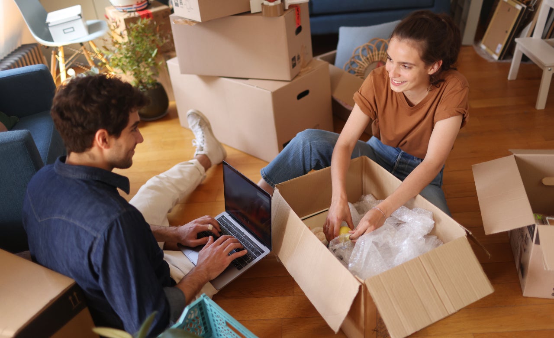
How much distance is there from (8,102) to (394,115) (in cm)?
184

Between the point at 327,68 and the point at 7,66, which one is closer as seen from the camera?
the point at 327,68

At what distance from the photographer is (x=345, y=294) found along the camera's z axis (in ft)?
3.65

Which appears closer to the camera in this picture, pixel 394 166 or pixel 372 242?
pixel 372 242

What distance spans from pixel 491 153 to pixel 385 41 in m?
0.84

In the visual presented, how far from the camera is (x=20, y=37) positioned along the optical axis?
130 inches

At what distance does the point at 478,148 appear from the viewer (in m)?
2.23

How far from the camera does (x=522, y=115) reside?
2.45 metres

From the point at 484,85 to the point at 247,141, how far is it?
1.56 m

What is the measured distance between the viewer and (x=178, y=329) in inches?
35.9

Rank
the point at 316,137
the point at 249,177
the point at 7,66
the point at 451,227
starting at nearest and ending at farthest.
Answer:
the point at 451,227 → the point at 316,137 → the point at 249,177 → the point at 7,66

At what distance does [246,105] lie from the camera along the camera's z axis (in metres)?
2.21

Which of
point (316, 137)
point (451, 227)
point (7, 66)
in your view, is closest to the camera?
point (451, 227)

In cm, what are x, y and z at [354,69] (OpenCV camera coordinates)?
(45, -58, 259)

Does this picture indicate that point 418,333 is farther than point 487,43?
No

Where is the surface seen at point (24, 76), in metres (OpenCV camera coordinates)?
(-1.23, -0.45, 2.15)

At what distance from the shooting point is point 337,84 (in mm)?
2449

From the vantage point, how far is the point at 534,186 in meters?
1.63

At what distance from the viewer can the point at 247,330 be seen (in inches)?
42.6

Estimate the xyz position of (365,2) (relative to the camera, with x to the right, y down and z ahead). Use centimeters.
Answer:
(60, -113, 300)

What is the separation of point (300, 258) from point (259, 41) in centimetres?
115

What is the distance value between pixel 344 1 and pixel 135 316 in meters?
2.62

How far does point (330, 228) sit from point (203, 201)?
2.72 feet
